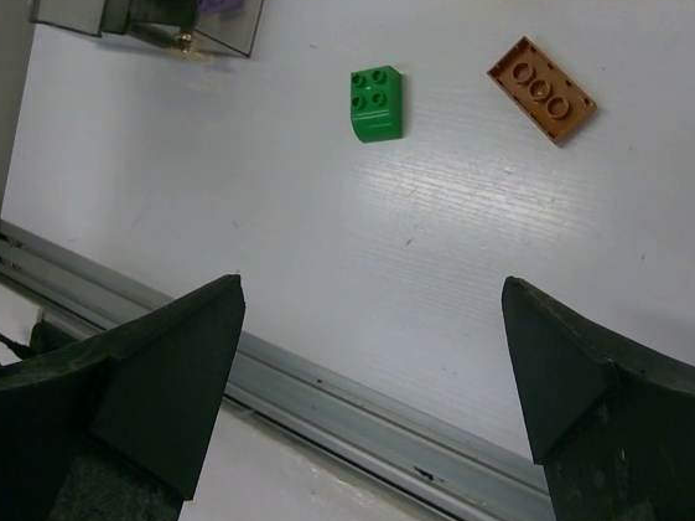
<question>To reach the brown brick @ <542, 88> from the image centre, should the gripper move away from or towards the image's left edge?</question>
<answer>Away from.</answer>
<question>If the photo were rotated 180 degrees, which side of the brown brick @ <542, 88> would the green lego @ <377, 103> be on, left or right?</question>
<answer>Right.</answer>
